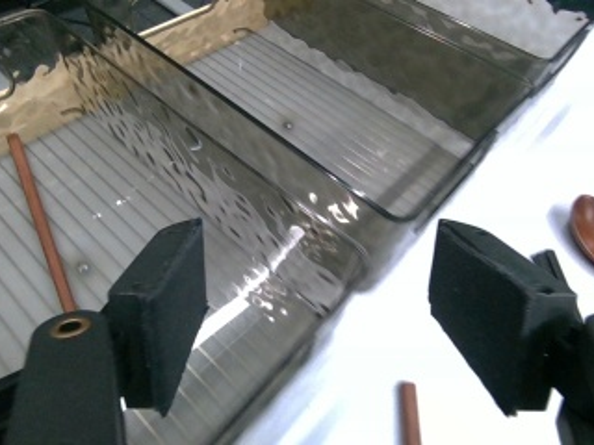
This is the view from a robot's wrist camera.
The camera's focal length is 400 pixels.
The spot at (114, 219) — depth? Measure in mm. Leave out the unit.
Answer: 247
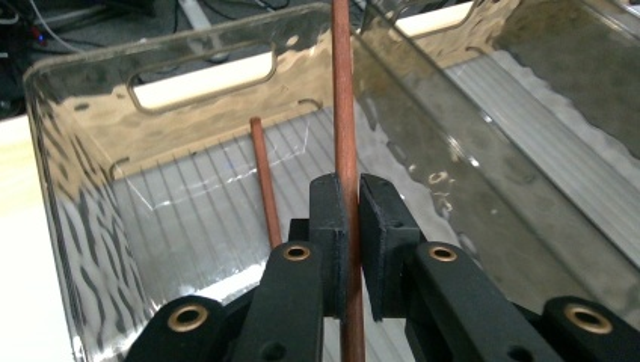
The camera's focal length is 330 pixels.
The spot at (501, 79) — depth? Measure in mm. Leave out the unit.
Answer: 289
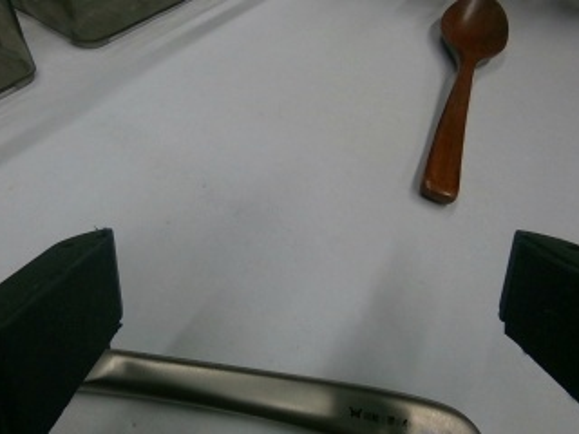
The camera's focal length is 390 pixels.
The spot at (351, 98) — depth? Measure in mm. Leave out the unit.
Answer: 204
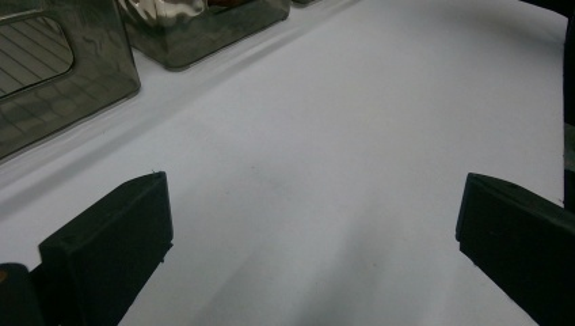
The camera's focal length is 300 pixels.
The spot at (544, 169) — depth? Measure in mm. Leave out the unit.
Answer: 203
